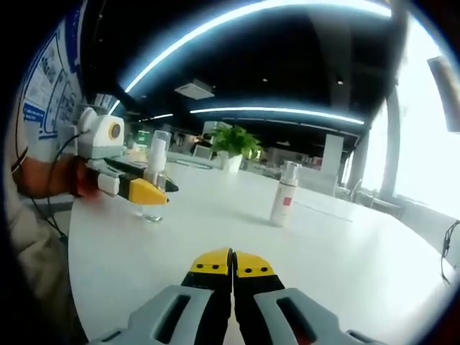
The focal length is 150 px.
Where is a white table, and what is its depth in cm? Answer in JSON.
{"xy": [345, 251], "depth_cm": 18.9}
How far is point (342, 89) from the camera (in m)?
2.002
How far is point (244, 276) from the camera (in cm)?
7.0
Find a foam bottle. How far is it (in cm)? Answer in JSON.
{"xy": [283, 194], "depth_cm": 26.5}
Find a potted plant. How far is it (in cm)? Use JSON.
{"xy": [231, 142], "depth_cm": 92.4}
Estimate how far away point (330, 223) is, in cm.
33.5
